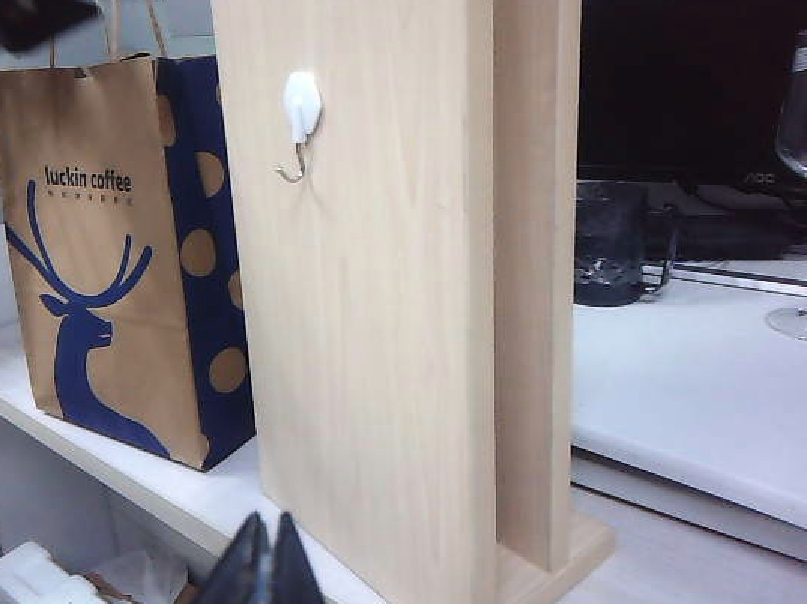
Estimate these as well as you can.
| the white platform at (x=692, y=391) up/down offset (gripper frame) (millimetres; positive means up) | -230 |
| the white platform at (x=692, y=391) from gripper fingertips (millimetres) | 434 |
